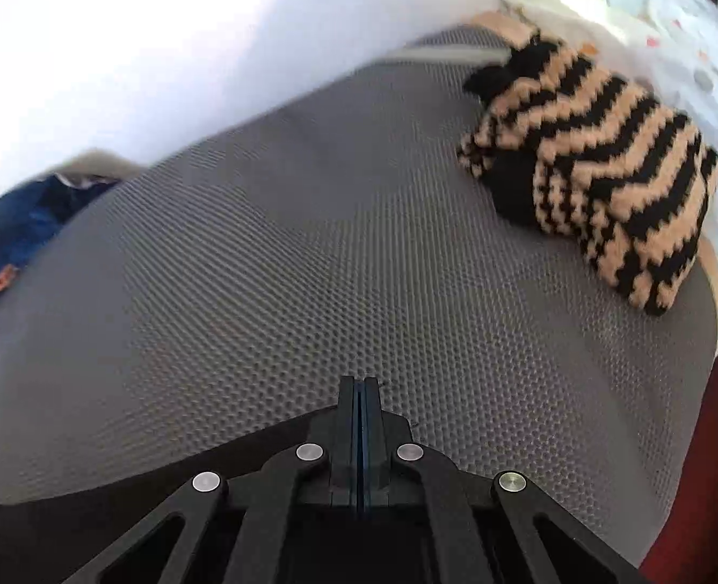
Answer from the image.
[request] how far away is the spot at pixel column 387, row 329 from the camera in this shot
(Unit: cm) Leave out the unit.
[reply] 18.8
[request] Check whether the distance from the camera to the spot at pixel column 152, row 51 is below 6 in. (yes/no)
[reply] No
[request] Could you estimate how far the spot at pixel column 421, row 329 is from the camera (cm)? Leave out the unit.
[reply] 19.3
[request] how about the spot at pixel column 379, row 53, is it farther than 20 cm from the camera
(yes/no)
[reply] Yes
